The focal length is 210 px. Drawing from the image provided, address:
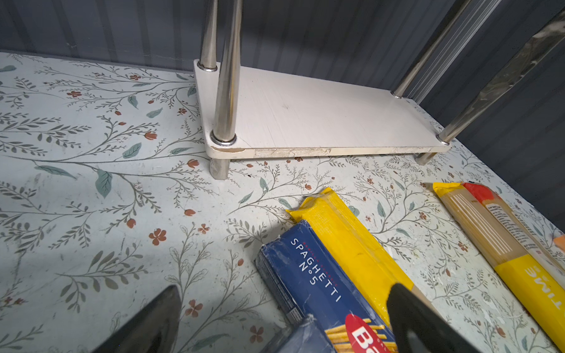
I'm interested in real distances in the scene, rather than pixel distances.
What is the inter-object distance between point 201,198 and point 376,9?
0.59 m

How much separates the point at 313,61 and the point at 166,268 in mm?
556

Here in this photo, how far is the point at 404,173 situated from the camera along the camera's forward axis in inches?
17.62

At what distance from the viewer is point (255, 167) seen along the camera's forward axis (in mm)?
329

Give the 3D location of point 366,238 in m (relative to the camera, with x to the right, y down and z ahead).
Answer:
(0.110, 0.077, 0.278)

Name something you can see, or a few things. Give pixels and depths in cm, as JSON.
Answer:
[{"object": "narrow spaghetti box", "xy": [318, 280], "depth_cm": 20.5}]

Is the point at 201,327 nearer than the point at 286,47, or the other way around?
the point at 201,327

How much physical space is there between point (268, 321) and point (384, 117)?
39.9cm

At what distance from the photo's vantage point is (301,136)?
302 mm

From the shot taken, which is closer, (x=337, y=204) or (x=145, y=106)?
(x=337, y=204)

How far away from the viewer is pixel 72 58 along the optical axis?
14.98 inches

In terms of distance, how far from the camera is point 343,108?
400mm

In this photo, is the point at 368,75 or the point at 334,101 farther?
the point at 368,75

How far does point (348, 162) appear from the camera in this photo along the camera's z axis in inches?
16.13

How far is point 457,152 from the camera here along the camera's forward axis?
0.60m

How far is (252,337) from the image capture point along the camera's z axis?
19.7cm

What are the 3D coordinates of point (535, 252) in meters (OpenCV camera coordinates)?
(0.434, 0.122, 0.358)

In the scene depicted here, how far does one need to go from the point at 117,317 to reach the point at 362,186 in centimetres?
35.6
